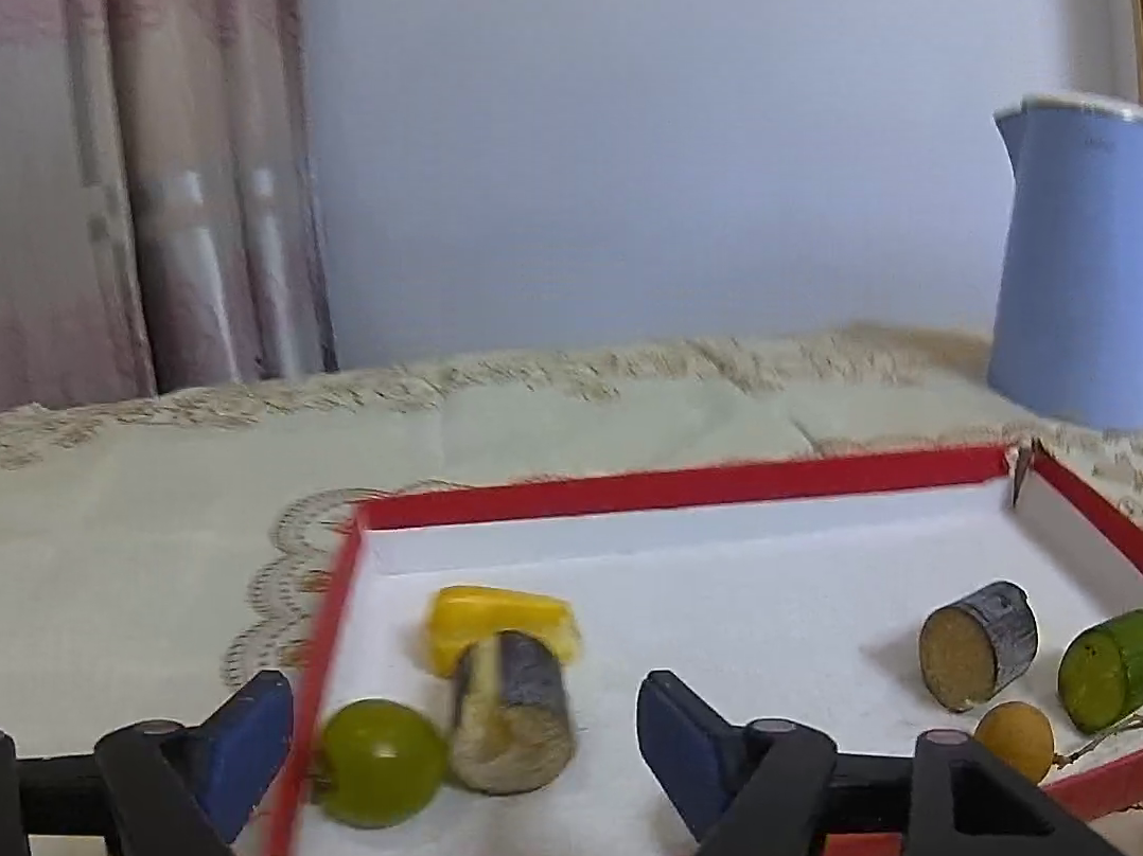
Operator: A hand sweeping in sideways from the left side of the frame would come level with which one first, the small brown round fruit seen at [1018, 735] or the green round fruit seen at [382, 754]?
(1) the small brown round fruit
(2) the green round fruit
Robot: (2)
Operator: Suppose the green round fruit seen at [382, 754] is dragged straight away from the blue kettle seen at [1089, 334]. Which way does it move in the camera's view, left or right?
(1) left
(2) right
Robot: (1)
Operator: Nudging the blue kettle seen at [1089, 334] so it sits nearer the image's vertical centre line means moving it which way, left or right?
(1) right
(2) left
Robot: (2)
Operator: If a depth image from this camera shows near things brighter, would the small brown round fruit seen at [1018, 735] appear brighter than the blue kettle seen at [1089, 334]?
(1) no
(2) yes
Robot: (2)
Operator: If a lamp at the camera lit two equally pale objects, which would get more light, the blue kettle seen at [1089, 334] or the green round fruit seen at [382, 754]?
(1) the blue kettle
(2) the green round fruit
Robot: (2)
